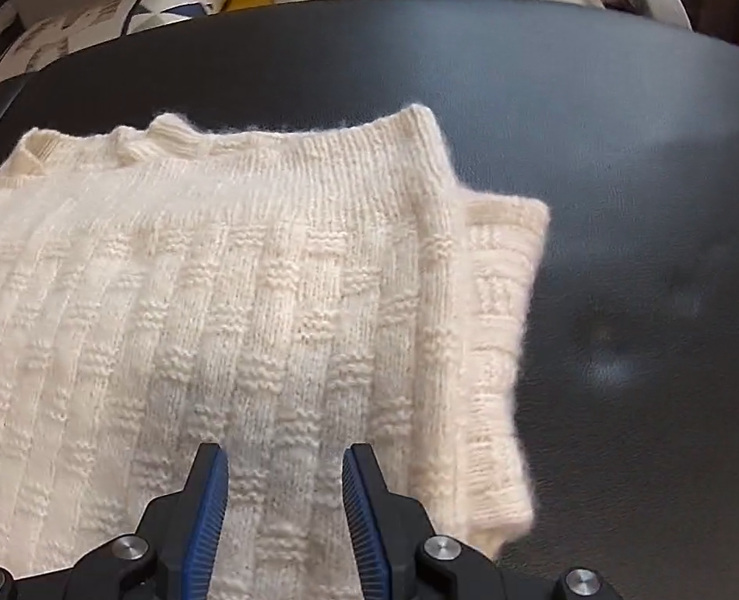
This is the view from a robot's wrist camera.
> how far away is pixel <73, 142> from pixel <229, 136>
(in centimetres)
11.7cm
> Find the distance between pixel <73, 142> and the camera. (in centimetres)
25.1cm
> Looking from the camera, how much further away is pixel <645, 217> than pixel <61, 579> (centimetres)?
15.0cm
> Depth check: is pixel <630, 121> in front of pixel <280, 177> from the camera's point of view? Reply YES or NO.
NO
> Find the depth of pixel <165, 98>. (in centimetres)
29.1cm
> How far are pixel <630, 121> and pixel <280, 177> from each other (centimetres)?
20.9cm
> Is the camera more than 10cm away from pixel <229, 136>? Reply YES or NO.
YES
